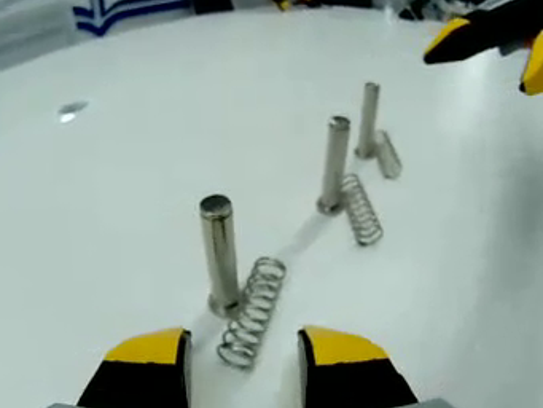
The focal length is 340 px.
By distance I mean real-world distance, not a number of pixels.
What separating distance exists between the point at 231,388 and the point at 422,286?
104mm

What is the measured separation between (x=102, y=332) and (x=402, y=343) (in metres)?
0.132

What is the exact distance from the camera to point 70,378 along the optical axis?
0.362ft

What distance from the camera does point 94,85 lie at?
1.404 ft

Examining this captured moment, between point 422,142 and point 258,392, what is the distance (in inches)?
9.81

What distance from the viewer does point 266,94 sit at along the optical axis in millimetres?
368

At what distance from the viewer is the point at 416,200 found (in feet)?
0.702

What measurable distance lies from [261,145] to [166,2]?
2.448m

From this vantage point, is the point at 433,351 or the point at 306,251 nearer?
the point at 433,351

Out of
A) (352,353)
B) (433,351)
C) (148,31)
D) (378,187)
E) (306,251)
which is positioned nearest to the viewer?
(352,353)

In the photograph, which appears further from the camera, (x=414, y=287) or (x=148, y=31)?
(x=148, y=31)

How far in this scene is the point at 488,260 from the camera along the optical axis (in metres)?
0.167

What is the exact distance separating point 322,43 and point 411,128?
16.03 inches

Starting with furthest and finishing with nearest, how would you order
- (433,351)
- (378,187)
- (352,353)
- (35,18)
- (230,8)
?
(230,8) → (35,18) → (378,187) → (433,351) → (352,353)

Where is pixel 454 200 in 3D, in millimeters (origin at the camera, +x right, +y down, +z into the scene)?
(129, 0, 214)

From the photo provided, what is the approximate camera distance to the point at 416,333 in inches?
5.34

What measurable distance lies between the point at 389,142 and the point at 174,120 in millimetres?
200

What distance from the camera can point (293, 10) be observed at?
126.1 centimetres

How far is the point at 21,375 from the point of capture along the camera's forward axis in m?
0.105

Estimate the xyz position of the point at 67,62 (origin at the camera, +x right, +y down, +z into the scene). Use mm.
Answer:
(-436, -298, 584)

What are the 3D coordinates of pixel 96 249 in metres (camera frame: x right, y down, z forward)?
(-0.099, 0.028, 0.173)

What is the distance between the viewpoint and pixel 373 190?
8.78 inches

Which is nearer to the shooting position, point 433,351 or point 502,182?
point 433,351
